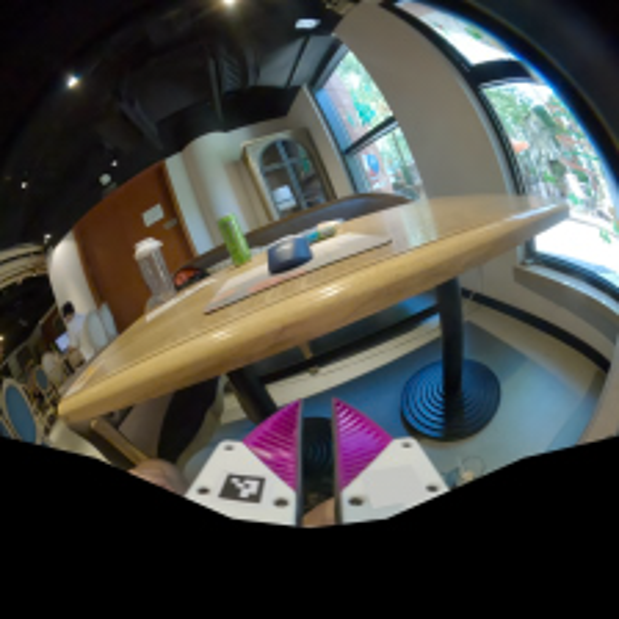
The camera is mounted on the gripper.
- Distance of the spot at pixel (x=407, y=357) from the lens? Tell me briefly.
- 114.4 cm, roughly.
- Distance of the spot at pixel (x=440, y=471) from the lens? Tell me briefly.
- 55.8 cm, roughly.
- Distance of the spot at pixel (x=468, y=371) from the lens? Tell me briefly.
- 84.0 cm, roughly.
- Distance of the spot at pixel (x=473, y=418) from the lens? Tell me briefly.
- 64.0 cm, roughly.
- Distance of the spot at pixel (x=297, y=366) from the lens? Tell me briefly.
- 68.5 cm, roughly.
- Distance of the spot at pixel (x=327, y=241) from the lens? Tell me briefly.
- 46.2 cm, roughly.
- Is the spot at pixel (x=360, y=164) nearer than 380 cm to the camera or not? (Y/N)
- Y.
